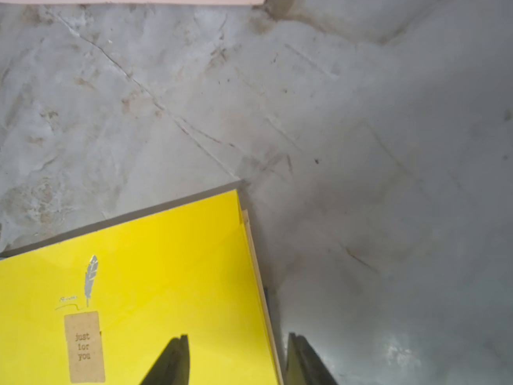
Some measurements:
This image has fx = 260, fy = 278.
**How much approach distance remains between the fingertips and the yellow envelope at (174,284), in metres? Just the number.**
0.038

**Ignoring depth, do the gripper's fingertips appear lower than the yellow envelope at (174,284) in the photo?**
Yes

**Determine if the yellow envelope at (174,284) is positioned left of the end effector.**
Yes

